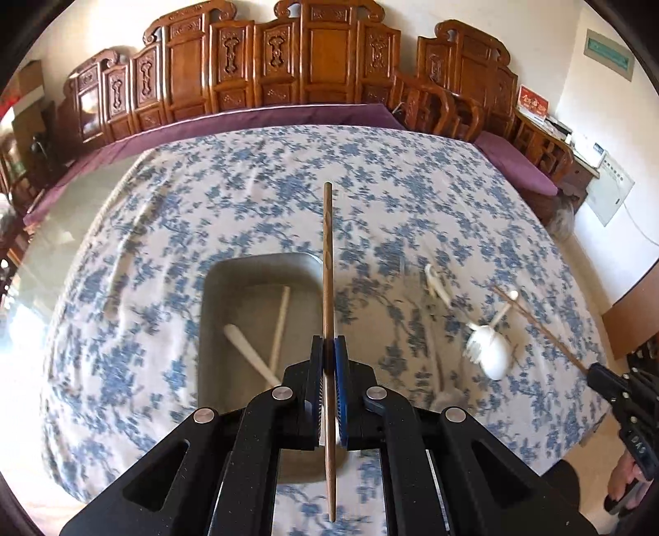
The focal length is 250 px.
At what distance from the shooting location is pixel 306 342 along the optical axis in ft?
0.838

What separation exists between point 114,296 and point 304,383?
0.343 meters

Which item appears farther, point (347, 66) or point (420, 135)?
point (347, 66)

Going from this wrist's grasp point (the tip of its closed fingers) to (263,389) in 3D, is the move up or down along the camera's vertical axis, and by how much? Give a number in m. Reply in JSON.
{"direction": "down", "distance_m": 0.070}

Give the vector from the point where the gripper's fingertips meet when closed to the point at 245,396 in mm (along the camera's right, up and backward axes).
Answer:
(-81, -77, -88)

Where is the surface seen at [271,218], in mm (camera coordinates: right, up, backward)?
(-85, 91, -357)

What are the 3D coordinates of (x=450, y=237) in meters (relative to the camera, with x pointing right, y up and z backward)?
(0.191, 0.068, -0.363)

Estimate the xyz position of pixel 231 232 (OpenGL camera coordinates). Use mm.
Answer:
(-140, 68, -338)

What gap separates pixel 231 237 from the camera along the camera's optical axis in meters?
0.333

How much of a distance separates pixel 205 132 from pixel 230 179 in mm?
663

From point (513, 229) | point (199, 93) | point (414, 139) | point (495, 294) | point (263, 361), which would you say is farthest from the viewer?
point (199, 93)

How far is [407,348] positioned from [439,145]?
58.4cm

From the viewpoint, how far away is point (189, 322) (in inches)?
10.15

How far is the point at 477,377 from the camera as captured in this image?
0.240 metres

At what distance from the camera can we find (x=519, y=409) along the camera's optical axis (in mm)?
213

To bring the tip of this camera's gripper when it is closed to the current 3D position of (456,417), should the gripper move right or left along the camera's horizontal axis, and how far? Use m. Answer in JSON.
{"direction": "right", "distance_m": 0.040}

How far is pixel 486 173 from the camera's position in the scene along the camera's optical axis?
518 millimetres

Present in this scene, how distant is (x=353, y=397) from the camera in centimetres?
8.0

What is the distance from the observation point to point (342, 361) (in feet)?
0.324

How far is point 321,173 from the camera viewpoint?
0.433m

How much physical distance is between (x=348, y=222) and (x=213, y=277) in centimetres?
20.7

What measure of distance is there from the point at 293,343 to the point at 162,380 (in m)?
0.154

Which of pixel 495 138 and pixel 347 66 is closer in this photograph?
pixel 347 66

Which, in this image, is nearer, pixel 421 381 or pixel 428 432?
pixel 428 432

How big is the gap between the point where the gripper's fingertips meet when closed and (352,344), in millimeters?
135

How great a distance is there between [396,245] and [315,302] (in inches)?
5.66

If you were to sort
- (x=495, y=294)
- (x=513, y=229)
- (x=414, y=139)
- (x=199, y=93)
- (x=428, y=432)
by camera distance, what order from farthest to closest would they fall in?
(x=199, y=93), (x=414, y=139), (x=513, y=229), (x=495, y=294), (x=428, y=432)
